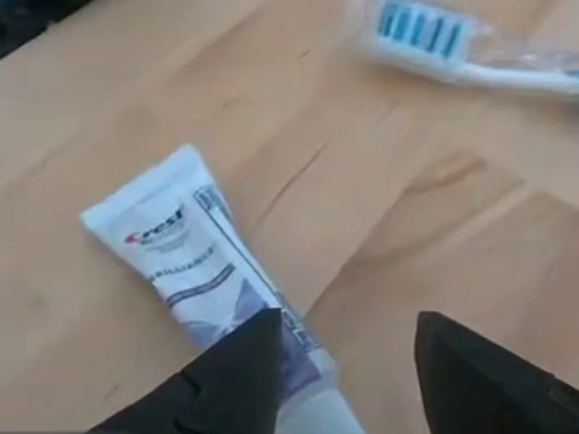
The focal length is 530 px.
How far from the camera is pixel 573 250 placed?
0.475 ft

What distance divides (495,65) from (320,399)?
0.437 feet

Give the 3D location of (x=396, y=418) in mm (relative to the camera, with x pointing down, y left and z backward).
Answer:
(48, -25, -121)

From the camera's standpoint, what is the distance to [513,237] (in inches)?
5.81

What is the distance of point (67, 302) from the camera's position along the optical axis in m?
0.141

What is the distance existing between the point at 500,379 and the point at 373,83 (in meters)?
0.131

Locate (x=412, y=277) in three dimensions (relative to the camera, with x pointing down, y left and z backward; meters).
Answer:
(0.017, -0.034, -0.141)

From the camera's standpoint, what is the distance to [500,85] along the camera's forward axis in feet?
0.584

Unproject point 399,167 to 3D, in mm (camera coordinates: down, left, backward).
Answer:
(-15, -34, -162)

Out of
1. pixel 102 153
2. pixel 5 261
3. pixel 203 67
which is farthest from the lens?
pixel 203 67

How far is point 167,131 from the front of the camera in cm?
17.3

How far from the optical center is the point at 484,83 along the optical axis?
0.178 meters

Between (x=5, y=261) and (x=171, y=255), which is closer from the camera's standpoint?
(x=171, y=255)

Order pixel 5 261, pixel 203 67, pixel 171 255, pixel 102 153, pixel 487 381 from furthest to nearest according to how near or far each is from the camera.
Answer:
pixel 203 67, pixel 102 153, pixel 5 261, pixel 171 255, pixel 487 381

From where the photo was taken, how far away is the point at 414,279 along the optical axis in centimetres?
14.1

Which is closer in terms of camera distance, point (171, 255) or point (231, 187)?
point (171, 255)

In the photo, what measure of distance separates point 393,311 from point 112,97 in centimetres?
11.7

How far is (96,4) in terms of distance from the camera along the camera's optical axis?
8.28 inches

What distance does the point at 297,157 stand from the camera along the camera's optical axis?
16.5 centimetres

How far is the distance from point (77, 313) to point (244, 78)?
95mm

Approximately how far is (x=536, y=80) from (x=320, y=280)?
0.102 m

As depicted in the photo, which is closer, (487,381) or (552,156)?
(487,381)

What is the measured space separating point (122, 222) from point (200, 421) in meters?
0.087
